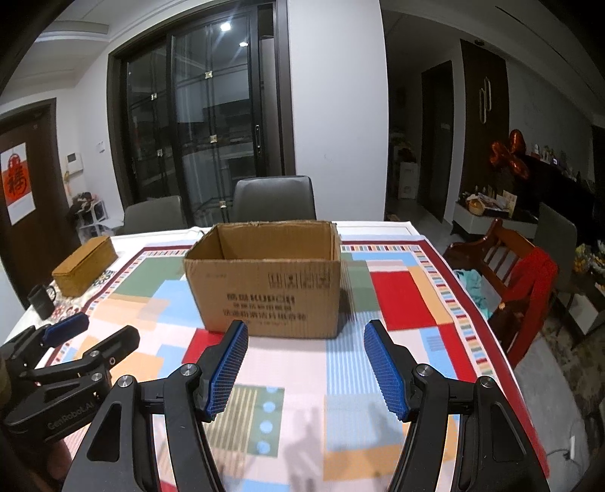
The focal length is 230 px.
camera to the spot at x=318, y=336 distance pls
Give it in cm. Roughly is fine.

Approximately 37 centimetres

How far into the scene is the spot at x=431, y=131, counting from the camera? Give it in cm. Roughly is fine.

Approximately 262 centimetres

In terms of distance from the camera, does the spot at x=157, y=90 exceed the spot at x=204, y=285?

Yep

What's the depth of the spot at x=217, y=265 in this frame? Give it in cm. Roughly is fine.

Approximately 31 centimetres

For the spot at x=456, y=100 and the spot at x=154, y=422, whose distance to the camera is larger?

The spot at x=456, y=100

Quick check: how far is the spot at x=157, y=90 from the spot at x=431, y=131? Give it in cm. Roughly is fine.

Approximately 333 centimetres

